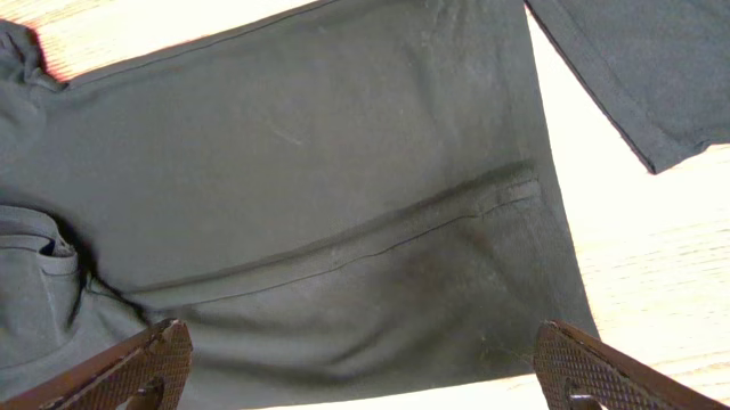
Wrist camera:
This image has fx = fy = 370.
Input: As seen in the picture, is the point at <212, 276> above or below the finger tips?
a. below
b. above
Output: b.
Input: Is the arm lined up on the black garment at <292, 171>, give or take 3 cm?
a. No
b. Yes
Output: a.
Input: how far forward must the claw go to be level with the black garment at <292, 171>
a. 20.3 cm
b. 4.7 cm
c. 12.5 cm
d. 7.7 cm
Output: a.
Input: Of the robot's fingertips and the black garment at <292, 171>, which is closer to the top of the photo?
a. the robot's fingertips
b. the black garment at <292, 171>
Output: b.
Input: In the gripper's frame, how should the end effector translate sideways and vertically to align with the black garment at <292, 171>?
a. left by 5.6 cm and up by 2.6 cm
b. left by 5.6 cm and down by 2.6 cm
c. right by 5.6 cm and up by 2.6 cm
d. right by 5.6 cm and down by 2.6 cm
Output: b.
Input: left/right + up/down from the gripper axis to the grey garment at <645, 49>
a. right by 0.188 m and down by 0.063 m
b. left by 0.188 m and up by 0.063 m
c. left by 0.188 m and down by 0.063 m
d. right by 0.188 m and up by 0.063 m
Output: d.
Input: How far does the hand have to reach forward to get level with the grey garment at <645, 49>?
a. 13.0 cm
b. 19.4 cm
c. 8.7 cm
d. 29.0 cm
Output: b.
